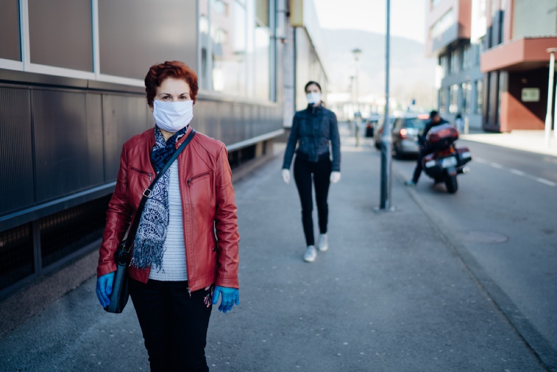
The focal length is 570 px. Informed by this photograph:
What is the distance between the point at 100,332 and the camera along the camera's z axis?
417cm

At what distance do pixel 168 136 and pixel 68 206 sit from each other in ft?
8.49

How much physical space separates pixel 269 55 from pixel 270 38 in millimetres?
686

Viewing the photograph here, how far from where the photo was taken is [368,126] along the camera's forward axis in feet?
121

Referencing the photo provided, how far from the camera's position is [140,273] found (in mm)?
2547

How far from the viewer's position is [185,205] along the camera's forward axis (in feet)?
8.13

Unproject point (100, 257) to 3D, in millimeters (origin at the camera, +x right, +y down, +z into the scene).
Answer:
(-813, 327, 2602)

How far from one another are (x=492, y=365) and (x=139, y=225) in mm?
2486

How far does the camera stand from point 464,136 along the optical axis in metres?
39.6

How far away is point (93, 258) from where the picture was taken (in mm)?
5664

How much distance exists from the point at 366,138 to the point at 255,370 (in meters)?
34.3

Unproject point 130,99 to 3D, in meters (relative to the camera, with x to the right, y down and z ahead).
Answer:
(-1.62, -0.95, 6.23)

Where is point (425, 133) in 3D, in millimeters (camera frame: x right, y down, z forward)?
(3341, -1198, 12961)

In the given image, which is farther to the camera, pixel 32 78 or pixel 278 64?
pixel 278 64

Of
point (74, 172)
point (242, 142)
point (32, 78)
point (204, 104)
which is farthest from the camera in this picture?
point (242, 142)

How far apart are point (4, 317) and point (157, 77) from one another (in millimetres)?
2503

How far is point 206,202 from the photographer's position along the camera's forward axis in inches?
101

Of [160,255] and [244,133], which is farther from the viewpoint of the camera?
[244,133]

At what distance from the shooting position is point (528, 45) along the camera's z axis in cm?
3353

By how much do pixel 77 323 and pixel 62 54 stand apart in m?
2.31

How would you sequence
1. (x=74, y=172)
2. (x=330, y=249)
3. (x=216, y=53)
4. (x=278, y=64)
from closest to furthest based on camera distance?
(x=74, y=172), (x=330, y=249), (x=216, y=53), (x=278, y=64)

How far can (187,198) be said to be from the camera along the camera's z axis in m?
2.48

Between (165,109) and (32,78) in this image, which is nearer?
(165,109)
